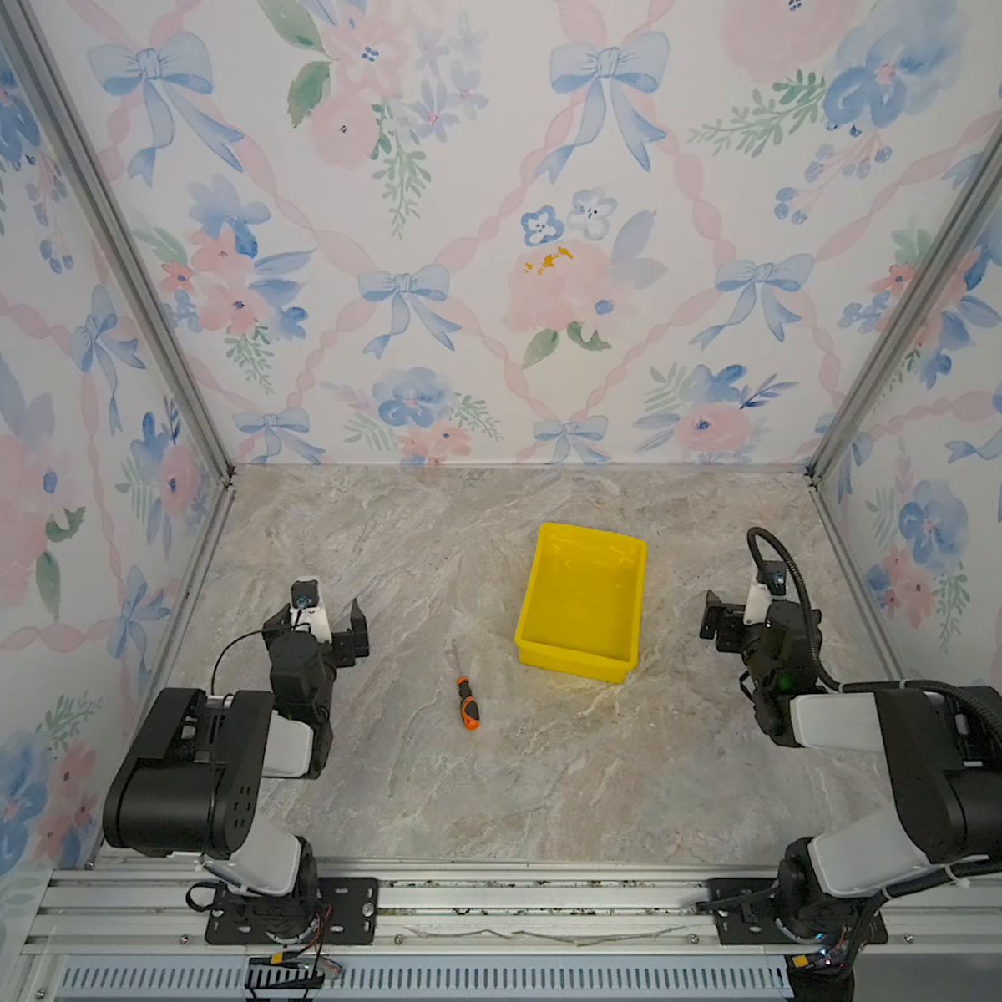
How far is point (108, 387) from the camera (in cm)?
90.4
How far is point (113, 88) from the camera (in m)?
0.767
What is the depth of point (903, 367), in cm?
102.1
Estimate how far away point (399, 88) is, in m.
0.779
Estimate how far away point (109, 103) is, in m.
0.777
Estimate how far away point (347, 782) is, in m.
0.858
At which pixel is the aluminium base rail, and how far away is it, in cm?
(449, 930), 74.8 cm
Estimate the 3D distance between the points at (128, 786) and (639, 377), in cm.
95.9
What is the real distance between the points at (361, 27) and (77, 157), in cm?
39.7
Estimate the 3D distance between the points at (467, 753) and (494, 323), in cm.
67.5
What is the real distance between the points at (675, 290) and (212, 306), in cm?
73.4
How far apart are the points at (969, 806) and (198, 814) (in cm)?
55.9
